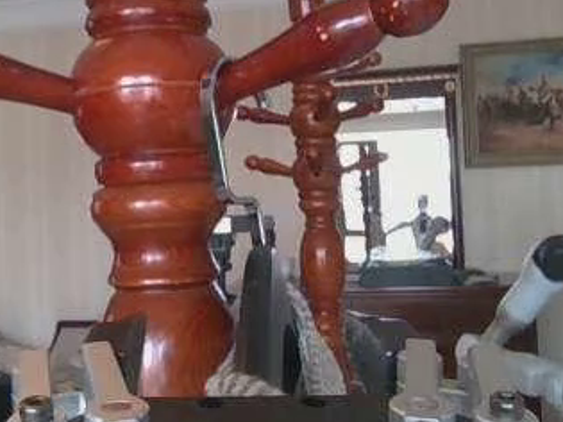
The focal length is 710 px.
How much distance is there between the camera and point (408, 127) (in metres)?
3.51

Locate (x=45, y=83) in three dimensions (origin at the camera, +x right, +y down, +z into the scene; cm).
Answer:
(-11.9, -6.5, 34.4)

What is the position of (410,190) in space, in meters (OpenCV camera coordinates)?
(0.621, -0.104, 3.523)

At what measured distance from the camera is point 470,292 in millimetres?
3183

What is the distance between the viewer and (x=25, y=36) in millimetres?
3775

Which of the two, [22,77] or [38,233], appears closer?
[22,77]

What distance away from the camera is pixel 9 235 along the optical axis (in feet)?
12.59

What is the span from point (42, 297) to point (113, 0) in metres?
3.74

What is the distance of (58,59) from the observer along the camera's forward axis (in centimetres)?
374.5

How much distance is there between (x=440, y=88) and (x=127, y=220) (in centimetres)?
330.6

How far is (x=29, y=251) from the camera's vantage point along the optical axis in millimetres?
3825

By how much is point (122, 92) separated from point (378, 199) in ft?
10.66

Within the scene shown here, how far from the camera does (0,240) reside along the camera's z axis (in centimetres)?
384.5

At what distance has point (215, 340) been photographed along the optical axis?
1.180 feet

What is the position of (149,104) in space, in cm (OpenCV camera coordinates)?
(-6.5, -5.2, 34.1)

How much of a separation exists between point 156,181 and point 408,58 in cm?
335.7

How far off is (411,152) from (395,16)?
3.28 m

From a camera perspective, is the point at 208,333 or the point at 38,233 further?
the point at 38,233

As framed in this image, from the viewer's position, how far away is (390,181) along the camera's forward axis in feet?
11.58

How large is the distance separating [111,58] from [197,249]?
0.351ft
